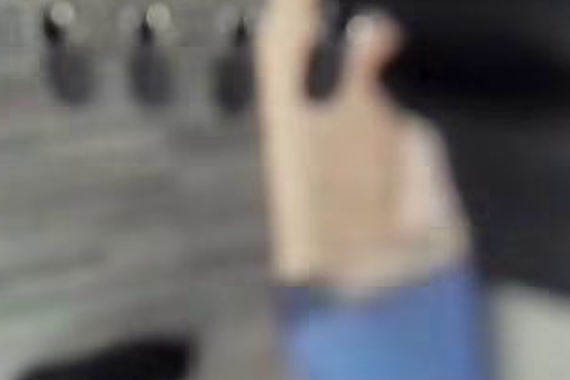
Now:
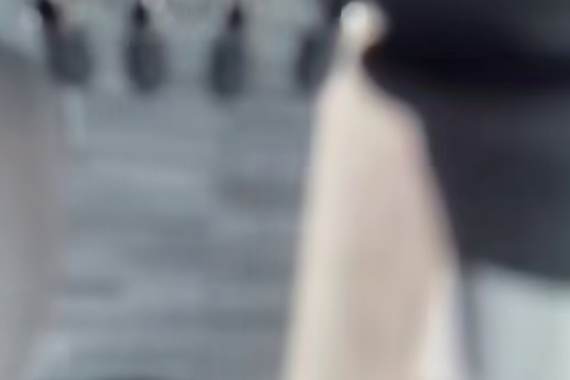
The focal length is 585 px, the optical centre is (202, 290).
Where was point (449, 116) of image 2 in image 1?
on the gripper
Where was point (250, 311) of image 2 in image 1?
[235, 254]
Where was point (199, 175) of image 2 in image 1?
[161, 131]
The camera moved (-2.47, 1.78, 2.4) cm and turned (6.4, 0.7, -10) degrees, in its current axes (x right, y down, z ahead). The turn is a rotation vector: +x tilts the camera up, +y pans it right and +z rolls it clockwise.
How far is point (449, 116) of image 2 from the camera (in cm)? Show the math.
In image 1: it moves with the camera, so can't triangulate
Depth ≈ 9.8 cm
